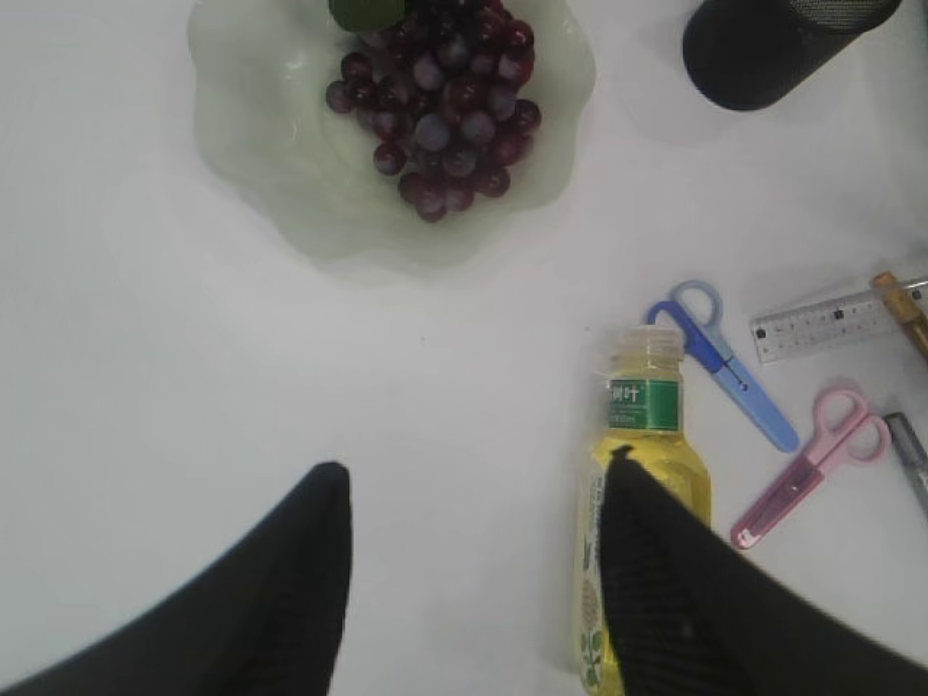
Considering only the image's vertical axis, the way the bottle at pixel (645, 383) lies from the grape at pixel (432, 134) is down.
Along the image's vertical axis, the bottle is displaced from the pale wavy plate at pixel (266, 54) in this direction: down.
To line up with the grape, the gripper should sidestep left.
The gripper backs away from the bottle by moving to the left.
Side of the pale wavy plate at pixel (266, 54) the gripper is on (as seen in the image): right
